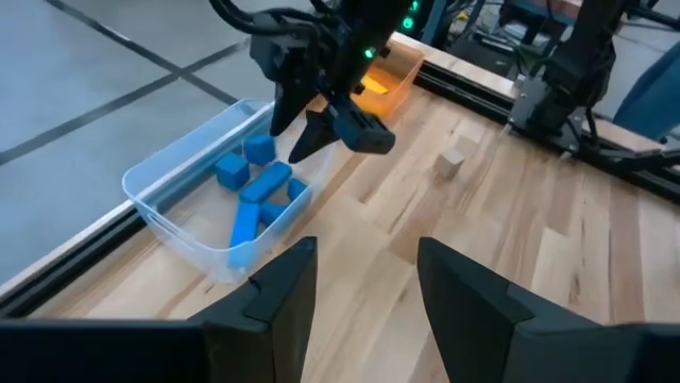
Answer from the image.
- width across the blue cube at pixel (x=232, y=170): 4 cm
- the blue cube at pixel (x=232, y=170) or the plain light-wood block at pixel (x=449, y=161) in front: the blue cube
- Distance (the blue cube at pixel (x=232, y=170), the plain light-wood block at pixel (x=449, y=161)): 30 cm
